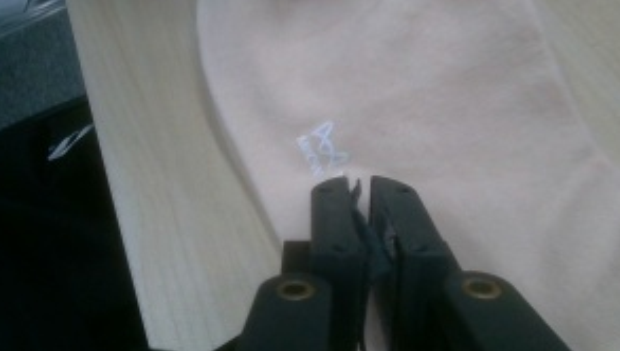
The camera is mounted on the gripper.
pixel (614,288) camera depth (centimetres) = 10.6
depth at pixel (356,34) (centimetres) = 14.5
farthest of pixel (219,233) and pixel (56,191) = pixel (56,191)
pixel (356,34)–pixel (219,233) distance (centimetres) = 7.4
depth at pixel (527,43) (centimetres) = 13.5
